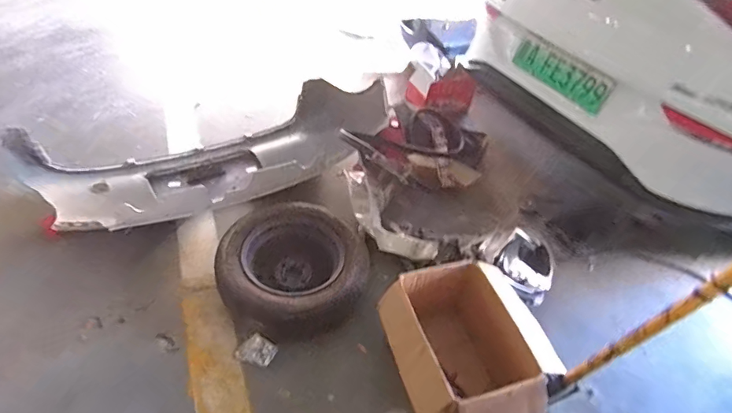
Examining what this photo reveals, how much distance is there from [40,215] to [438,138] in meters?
1.646

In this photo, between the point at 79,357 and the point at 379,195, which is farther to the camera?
the point at 379,195

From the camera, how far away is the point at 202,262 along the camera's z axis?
5.638 ft

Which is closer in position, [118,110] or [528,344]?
[528,344]

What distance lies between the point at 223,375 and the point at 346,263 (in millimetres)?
510

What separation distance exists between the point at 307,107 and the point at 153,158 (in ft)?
2.400

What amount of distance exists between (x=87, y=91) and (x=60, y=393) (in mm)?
1687

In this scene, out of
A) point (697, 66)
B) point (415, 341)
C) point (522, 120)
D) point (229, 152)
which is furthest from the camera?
point (522, 120)

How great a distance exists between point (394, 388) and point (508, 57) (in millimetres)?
1568

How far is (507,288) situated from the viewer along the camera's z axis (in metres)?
1.437

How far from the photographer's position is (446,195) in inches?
78.57

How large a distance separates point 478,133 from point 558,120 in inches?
16.92

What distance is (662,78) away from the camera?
1863 millimetres

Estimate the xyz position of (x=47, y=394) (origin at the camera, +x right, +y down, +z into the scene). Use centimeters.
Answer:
(-90.9, 53.6, 130.9)

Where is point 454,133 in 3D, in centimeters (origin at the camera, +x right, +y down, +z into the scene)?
(40.9, -33.6, 211.9)

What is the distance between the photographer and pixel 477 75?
249.4 centimetres

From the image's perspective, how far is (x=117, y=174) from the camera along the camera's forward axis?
1881 millimetres

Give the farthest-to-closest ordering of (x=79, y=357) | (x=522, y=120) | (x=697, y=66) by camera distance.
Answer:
(x=522, y=120), (x=697, y=66), (x=79, y=357)

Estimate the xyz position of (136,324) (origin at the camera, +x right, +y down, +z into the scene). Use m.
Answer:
(-0.744, 0.381, 1.487)

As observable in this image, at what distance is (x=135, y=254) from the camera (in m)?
1.745

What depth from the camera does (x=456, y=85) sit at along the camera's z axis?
8.089 feet

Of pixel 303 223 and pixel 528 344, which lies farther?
pixel 303 223

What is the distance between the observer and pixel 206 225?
1.784 metres
